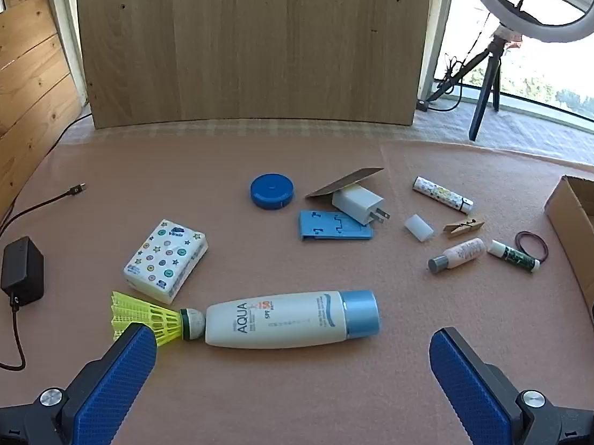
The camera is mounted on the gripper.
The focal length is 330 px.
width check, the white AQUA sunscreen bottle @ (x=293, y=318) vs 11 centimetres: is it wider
no
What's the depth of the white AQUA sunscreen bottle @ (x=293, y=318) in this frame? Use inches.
10.0
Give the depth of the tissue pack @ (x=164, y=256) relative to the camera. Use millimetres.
286
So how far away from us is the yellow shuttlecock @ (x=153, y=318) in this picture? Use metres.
0.237
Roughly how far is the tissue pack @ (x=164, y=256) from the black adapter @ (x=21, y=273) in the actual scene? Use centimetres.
16.7
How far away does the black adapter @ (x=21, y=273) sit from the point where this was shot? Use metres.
0.253
